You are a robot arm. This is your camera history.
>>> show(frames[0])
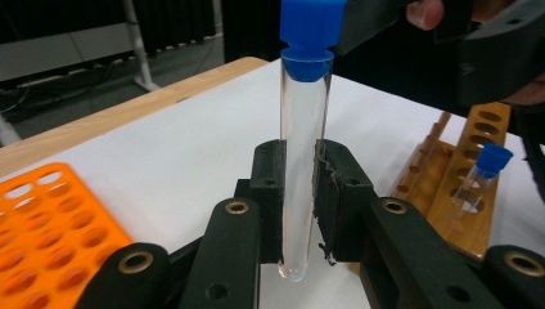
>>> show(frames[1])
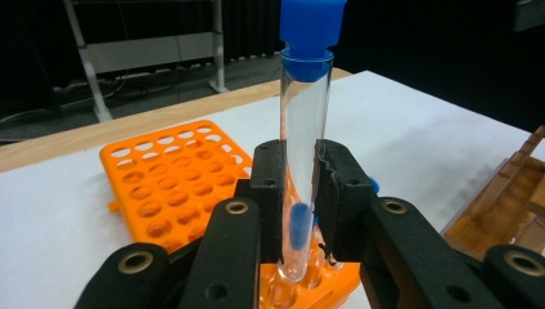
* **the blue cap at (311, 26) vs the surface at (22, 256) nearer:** the blue cap at (311, 26)
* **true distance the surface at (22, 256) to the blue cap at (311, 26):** 299 millimeters
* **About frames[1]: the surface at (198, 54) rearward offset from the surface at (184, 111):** 1305 millimeters
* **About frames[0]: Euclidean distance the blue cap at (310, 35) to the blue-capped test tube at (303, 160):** 32 millimeters
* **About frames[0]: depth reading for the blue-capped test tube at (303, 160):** 77 millimeters
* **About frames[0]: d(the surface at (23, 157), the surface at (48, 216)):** 215 millimeters
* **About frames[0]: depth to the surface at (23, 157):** 360 millimeters
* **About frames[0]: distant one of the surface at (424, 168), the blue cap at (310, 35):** the surface at (424, 168)
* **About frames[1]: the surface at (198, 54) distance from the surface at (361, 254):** 1909 millimeters
